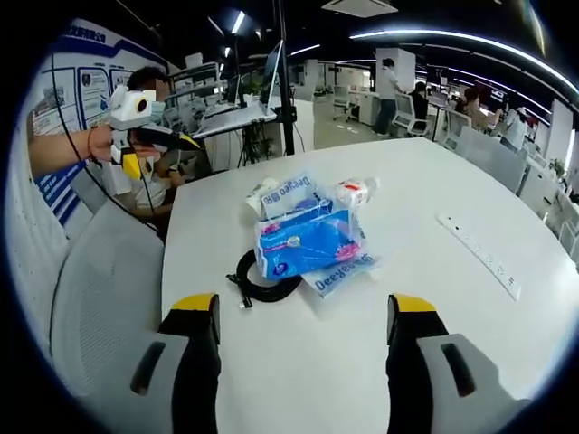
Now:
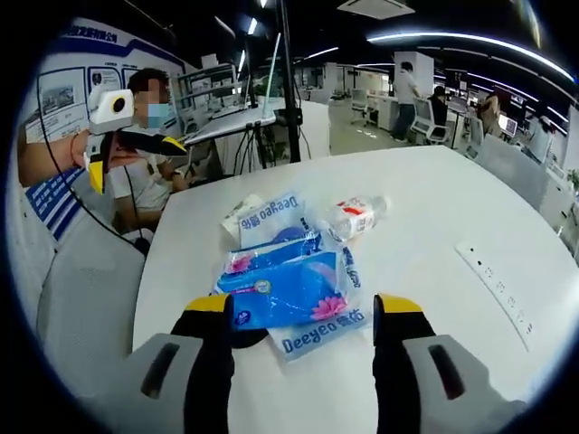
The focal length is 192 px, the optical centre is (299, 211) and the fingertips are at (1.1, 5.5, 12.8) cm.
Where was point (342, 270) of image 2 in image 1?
[353, 223]
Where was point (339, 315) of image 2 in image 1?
[354, 258]
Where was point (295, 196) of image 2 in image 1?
[307, 176]
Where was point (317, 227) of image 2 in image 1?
[327, 198]
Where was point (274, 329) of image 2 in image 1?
[307, 274]
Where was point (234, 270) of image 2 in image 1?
[268, 233]
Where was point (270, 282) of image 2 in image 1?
[300, 237]
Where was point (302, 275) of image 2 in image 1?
[324, 229]
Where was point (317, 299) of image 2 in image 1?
[337, 247]
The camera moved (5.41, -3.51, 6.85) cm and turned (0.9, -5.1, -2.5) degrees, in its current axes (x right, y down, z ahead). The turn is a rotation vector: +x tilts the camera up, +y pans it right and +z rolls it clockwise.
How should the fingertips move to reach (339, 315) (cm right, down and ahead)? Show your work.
In image 1: (354, 258)
Lens distortion: too large to triangulate
Depth ≈ 18.0 cm
Right of the camera ≈ 4.3 cm
Down from the camera ≈ 11.1 cm
Offset = (right, down, depth) - fingertips = (4.3, 11.1, 18.0) - (1.1, 5.5, 12.8) = (3.2, 5.6, 5.2) cm
Between the fingers? no
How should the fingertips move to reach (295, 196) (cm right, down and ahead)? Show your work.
In image 1: (307, 176)
Lens distortion: small
Corrected for the turn = (307, 176) rotated by (-0.9, 5.1, 2.5) degrees = (326, 180)
Disparity in x = 326 - 295 = 31 px
Pixels from centre = 326 - 299 = 27 px
Depth = (focal length × move right - pixels from centre × move ahead) / disparity = (192 × 5.41 - 27 × 6.85) / 31 = (1038.72 - 184.95) / 31 = 853.77 / 31 = 27.5 cm
Right of the camera = (x - centre x) × depth / focal length = (295 - 299) × 27.5 / 192 = -0.6 cm
Down from the camera = (y - centre y) × depth / focal length = (196 - 211) × 27.5 / 192 = -2.1 cm
Offset = (right, down, depth) - fingertips = (-0.6, -2.1, 27.5) - (1.1, 5.5, 12.8) = (-1.7, -7.6, 14.7) cm
Between the fingers? no
